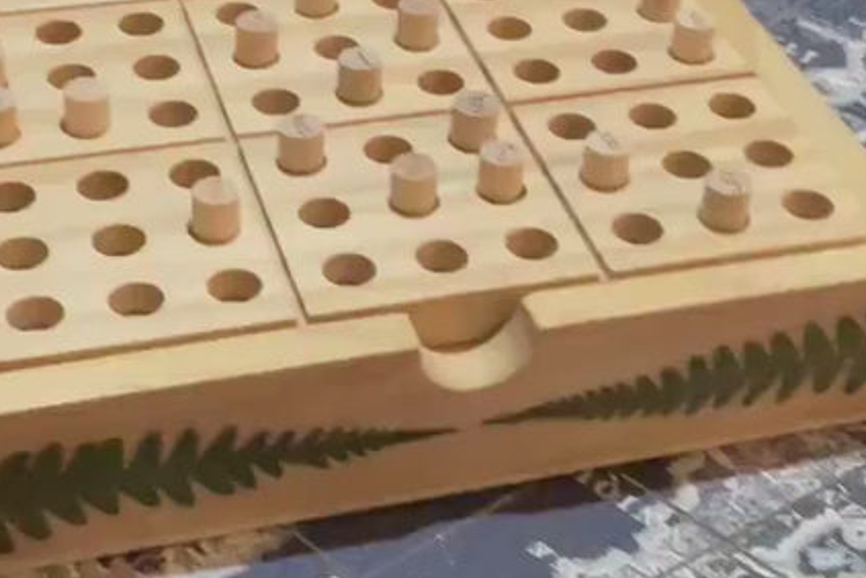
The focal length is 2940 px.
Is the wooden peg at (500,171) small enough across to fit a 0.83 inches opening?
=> Yes.
